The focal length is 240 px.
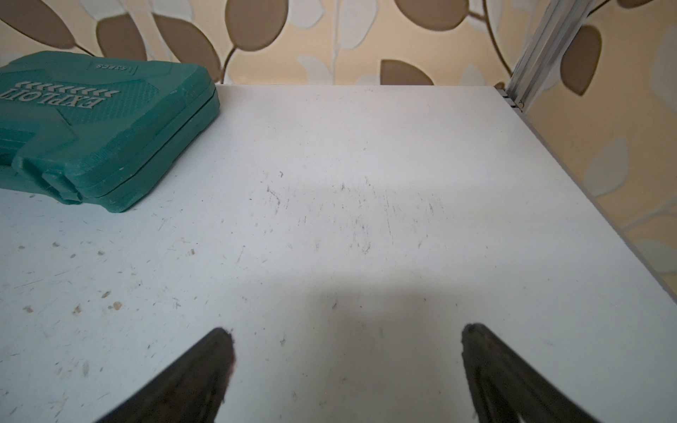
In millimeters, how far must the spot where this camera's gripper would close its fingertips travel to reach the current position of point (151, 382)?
62

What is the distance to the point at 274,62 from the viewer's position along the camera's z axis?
1.216ft

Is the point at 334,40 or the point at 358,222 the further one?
the point at 334,40

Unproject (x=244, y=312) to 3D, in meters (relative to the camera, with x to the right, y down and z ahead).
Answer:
(-0.070, 0.071, 0.170)

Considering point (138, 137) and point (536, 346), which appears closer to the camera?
point (536, 346)

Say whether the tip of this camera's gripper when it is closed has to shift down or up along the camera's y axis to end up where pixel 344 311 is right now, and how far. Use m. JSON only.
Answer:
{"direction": "down", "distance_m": 0.020}

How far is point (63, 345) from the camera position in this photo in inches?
6.12

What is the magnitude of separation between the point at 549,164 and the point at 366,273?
266mm

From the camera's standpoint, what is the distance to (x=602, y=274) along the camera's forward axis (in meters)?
0.195

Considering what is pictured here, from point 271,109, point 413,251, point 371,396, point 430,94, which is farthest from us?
point 430,94

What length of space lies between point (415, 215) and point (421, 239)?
26 millimetres

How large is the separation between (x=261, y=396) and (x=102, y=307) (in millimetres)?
134

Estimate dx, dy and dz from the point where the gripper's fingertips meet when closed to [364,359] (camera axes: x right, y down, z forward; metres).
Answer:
(0.014, 0.042, 0.059)

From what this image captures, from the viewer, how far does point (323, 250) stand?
20.2 centimetres

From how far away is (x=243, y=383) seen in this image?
145 mm

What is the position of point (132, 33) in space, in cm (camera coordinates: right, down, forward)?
(-30.0, -23.0, 33.6)

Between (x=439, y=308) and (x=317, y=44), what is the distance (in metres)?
0.366

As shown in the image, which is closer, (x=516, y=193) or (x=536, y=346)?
(x=536, y=346)

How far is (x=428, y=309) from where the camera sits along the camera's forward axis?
6.86 inches

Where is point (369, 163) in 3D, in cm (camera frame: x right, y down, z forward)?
(3.1, -4.7, 27.5)

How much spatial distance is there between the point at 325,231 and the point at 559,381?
0.184 m

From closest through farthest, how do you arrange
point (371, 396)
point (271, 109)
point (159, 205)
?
point (371, 396) → point (159, 205) → point (271, 109)

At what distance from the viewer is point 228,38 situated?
347 mm

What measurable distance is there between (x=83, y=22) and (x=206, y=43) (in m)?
0.157

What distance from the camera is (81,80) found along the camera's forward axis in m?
0.272

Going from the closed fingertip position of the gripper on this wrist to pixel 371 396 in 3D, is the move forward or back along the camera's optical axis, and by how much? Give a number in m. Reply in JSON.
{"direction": "forward", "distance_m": 0.047}

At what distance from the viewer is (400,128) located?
32.3 cm
